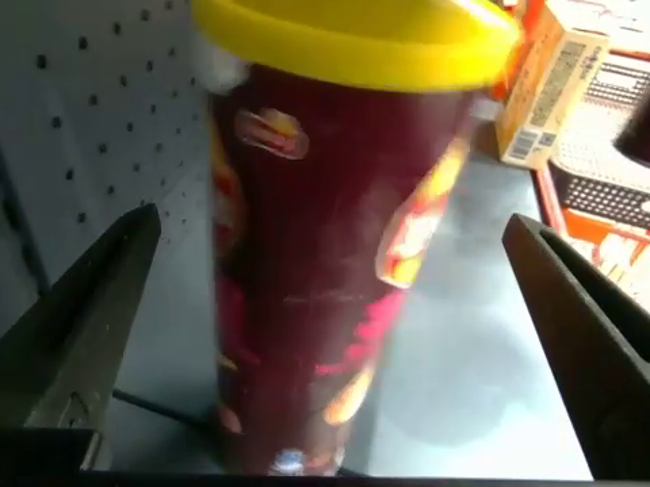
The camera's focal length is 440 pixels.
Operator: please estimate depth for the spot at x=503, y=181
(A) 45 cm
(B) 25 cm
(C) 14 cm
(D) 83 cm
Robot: A
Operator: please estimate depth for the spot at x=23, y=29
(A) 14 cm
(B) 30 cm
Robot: A
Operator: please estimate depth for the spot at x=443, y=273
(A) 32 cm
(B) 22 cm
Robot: A
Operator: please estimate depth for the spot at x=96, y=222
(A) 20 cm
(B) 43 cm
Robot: A
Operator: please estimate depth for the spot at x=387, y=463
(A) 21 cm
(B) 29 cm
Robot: A
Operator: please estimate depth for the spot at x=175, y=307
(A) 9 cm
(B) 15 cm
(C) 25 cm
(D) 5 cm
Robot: C
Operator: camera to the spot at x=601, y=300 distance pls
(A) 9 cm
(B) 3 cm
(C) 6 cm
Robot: A
